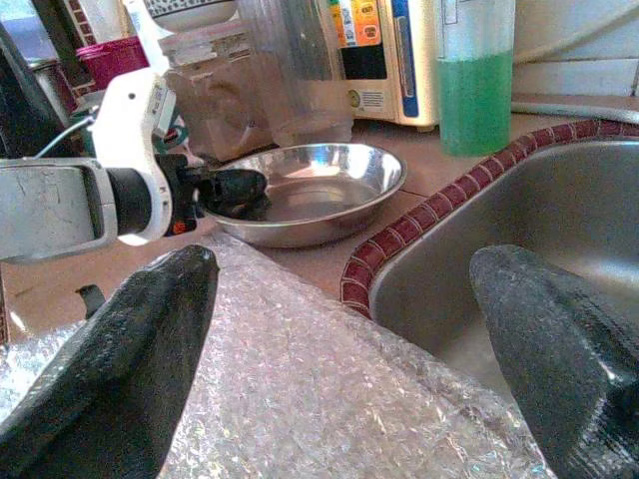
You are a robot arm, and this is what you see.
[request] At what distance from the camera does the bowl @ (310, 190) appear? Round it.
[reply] About 37 cm
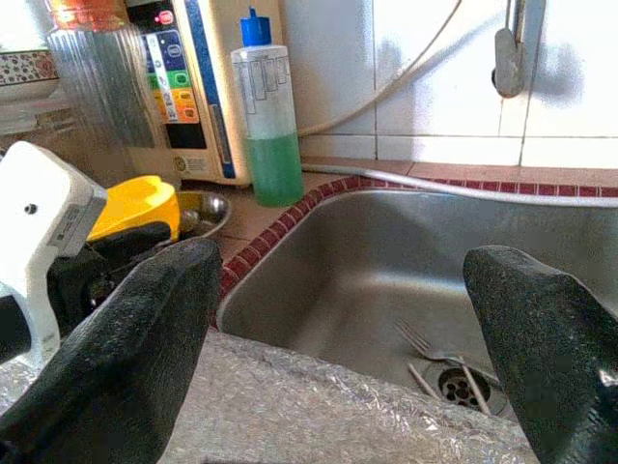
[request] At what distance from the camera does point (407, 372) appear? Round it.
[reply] About 42 cm
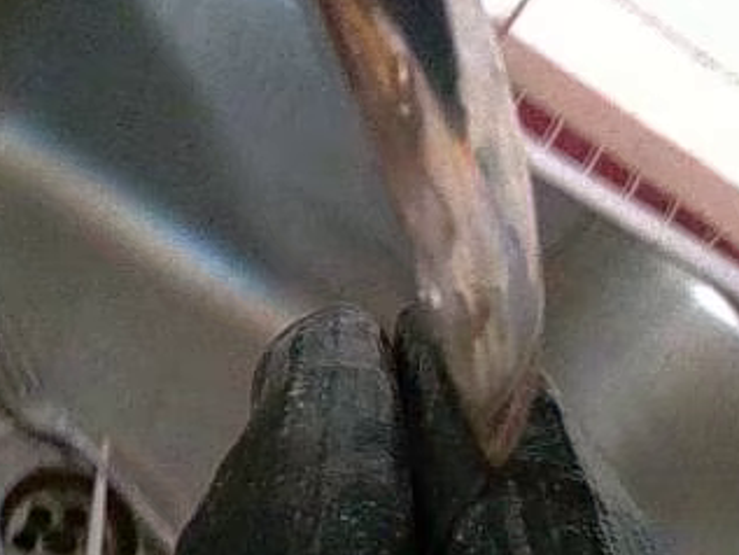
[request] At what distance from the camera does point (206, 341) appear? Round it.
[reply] About 41 cm
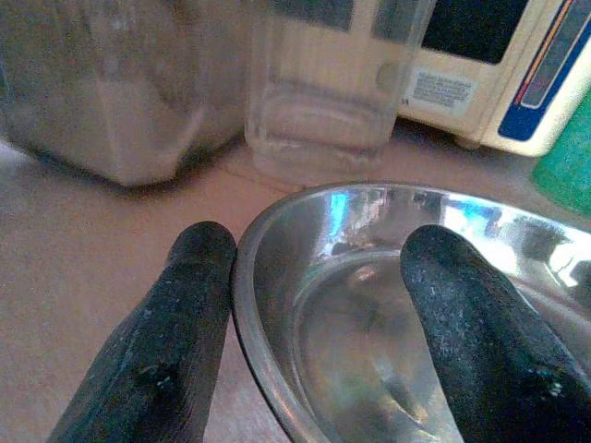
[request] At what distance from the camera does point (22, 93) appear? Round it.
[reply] About 15 cm
